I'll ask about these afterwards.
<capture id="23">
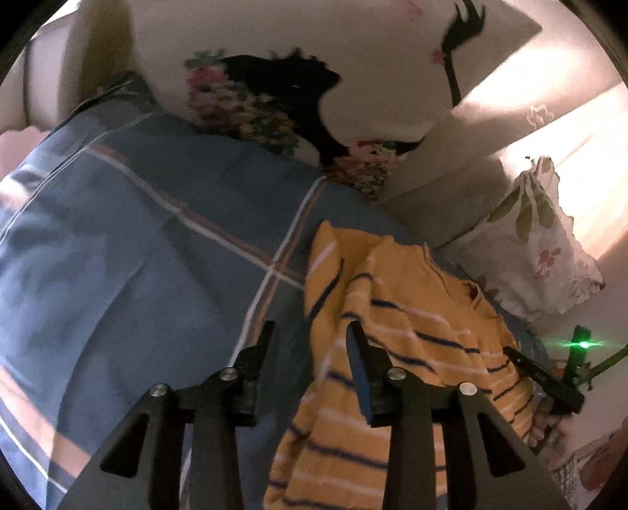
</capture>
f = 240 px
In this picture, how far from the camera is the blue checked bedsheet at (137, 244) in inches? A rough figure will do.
5 inches.
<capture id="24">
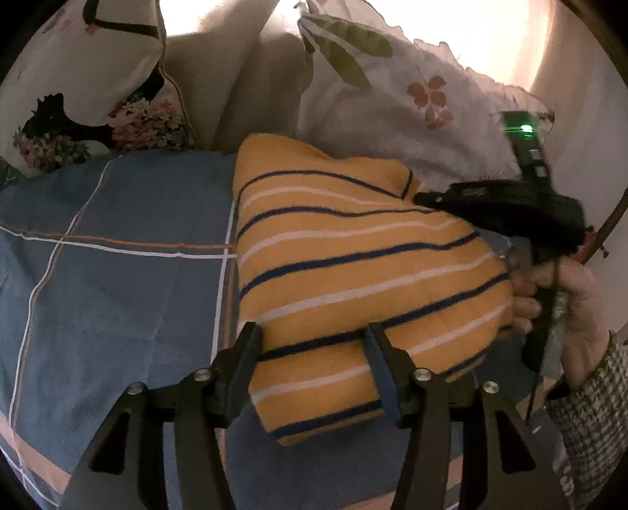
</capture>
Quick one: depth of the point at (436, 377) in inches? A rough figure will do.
3 inches.
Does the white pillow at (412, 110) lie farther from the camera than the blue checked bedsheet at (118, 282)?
Yes.
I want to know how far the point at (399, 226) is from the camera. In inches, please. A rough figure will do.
6 inches.
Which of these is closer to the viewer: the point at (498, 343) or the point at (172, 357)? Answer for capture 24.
The point at (172, 357).
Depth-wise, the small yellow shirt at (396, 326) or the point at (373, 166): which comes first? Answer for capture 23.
The small yellow shirt at (396, 326).
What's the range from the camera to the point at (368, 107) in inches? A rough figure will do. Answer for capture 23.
7 inches.
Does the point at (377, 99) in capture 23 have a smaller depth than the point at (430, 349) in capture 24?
No.
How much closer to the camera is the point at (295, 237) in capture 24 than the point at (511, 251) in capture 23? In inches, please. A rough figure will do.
6 inches.
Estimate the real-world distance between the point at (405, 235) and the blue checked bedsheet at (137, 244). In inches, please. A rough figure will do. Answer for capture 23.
12 inches.
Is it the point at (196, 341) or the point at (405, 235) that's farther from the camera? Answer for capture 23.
The point at (405, 235).
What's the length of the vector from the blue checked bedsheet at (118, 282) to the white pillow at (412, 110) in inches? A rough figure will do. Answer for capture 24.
14 inches.
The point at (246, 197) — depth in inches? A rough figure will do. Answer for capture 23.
8 inches.
